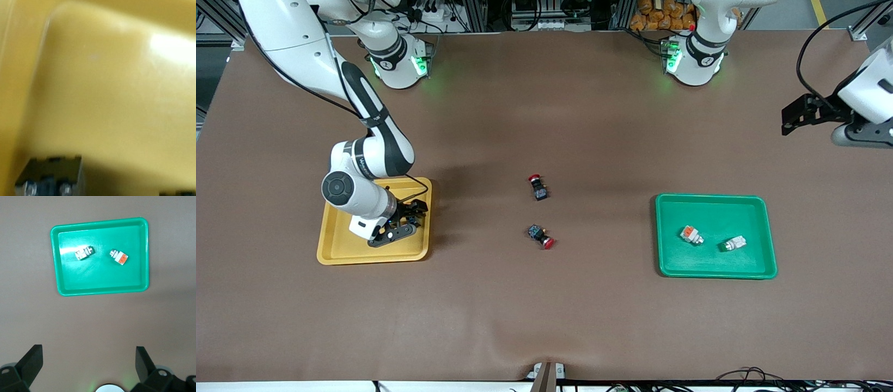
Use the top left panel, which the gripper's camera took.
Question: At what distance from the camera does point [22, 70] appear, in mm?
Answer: 148

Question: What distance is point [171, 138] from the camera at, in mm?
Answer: 163

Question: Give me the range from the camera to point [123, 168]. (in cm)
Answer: 16.7

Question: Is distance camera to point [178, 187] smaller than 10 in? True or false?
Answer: true

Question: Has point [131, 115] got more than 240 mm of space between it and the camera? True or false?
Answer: false

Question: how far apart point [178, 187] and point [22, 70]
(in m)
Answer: 0.106

